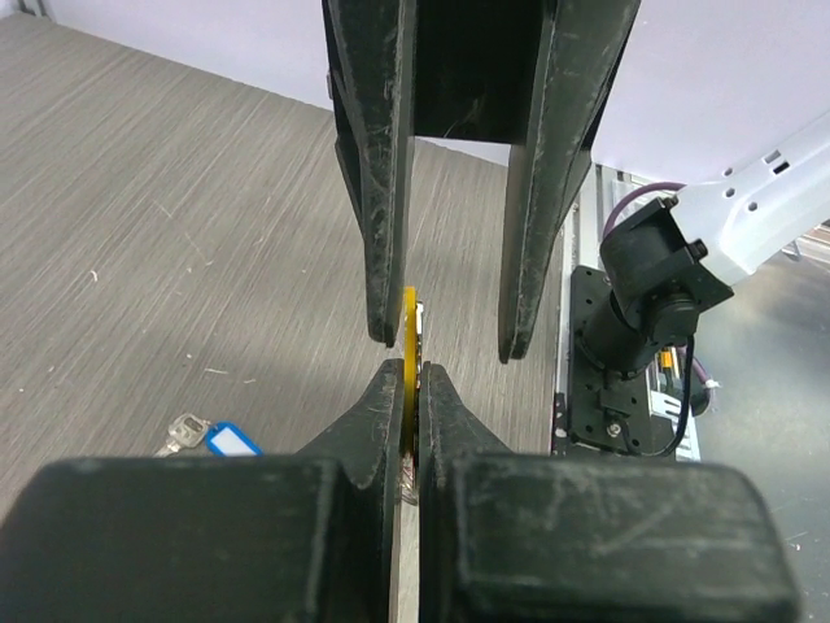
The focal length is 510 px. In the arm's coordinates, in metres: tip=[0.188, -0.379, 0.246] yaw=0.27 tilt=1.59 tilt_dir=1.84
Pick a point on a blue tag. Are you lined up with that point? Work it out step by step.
Blue tag: at (226, 440)
Spot straight below the gripper: (347, 569)
Offset right in the picture ~ -0.091 m
Offset up in the picture ~ 0.076 m
Picture right, in the arm's axes = (cos(yaw), sin(yaw)) = (cos(0.27), sin(0.27)) = (0.964, 0.267)
Picture up, in the arm's axes = (-sin(yaw), cos(yaw)) = (-0.267, 0.964)
Move = offset right * picture right + offset up * picture up = -0.091 * (0.964, 0.267) + 0.076 * (-0.267, 0.964) = (-0.108, 0.049) m
Target = tip + move = (0.188, -0.379) + (-0.108, 0.049) = (0.080, -0.330) m
Length of the move = sqrt((-0.108)**2 + 0.049**2) = 0.119 m
Lined up (within 0.02 m)? 0.119 >= 0.02, so no
